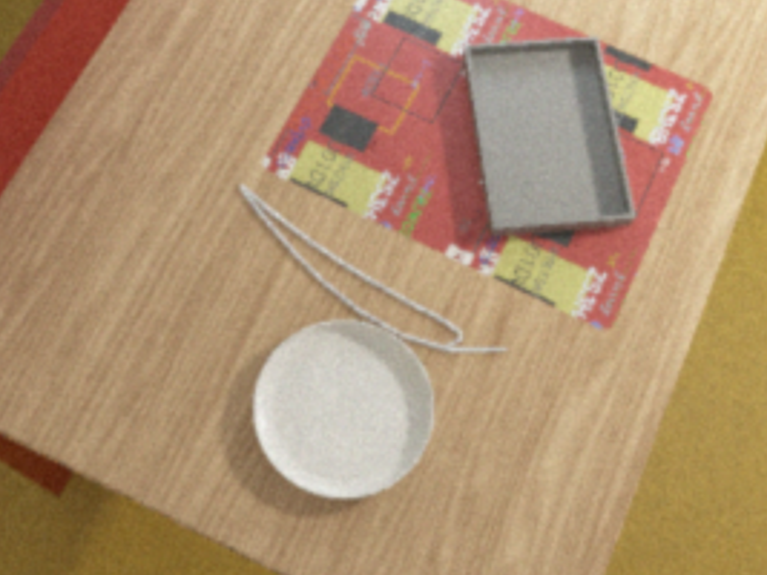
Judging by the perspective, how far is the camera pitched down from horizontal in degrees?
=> ~70°
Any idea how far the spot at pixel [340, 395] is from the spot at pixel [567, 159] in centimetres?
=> ~37 cm
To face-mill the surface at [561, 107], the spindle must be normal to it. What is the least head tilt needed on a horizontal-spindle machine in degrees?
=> ~90°
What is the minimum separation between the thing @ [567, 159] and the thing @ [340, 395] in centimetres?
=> ~16 cm
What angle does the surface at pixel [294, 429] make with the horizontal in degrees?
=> ~0°
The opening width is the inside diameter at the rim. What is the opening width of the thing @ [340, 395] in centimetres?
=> ~18 cm
